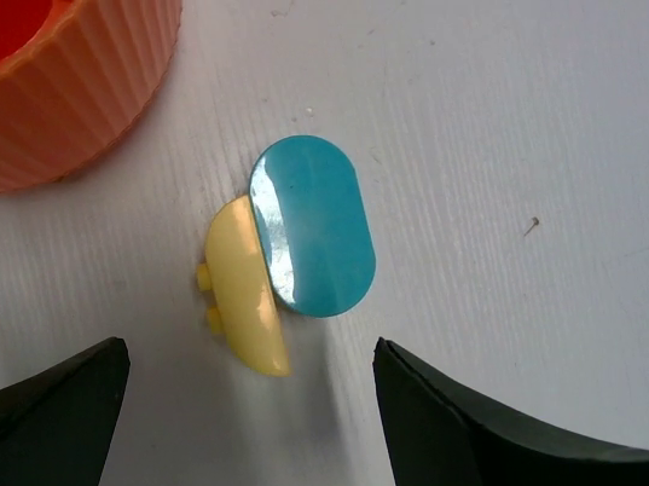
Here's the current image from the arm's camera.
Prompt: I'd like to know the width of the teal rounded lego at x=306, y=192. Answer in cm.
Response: 3.7 cm

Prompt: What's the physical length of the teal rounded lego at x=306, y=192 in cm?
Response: 6.2 cm

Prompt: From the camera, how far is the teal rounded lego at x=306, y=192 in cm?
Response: 16.0 cm

